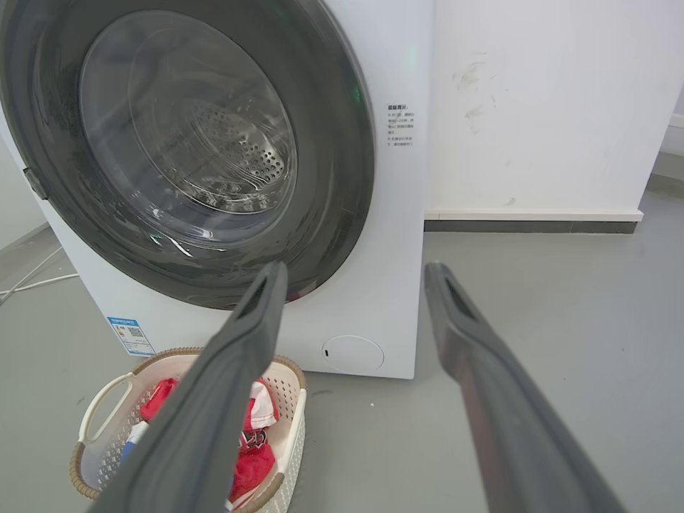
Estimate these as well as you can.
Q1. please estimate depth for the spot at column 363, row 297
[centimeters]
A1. 55.7

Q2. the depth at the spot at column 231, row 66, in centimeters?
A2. 40.8

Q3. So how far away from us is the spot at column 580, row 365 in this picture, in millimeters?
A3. 686

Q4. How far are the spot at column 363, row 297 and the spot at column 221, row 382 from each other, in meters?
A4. 0.488

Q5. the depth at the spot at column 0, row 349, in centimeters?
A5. 86.0

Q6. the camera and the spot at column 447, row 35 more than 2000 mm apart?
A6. no

